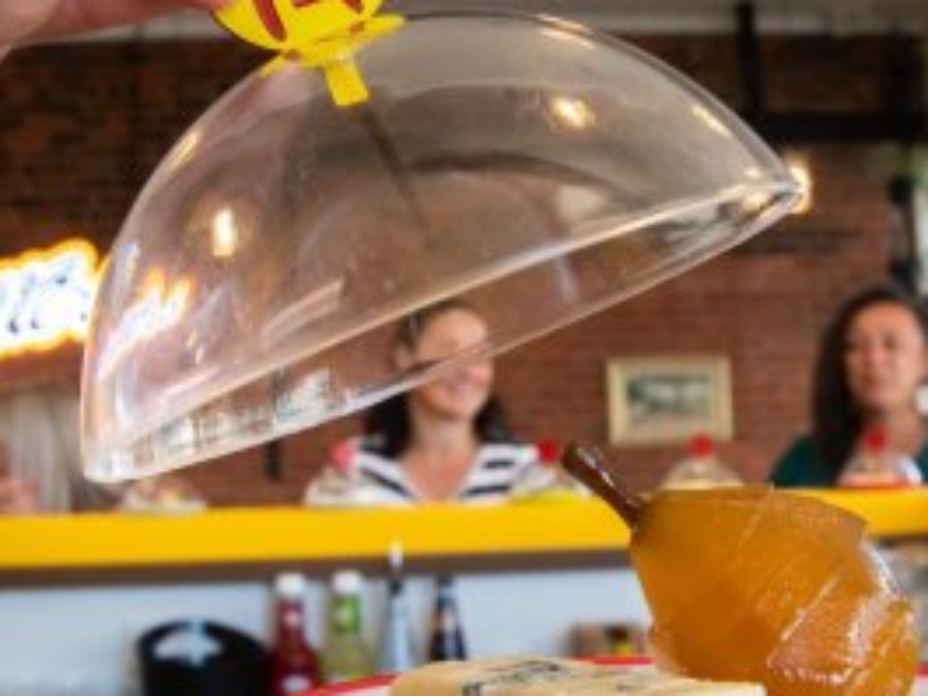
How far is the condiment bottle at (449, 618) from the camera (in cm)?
278.5
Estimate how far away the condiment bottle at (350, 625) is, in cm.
272.3
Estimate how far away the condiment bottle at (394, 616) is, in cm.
280.9
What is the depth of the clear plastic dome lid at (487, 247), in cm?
75.0
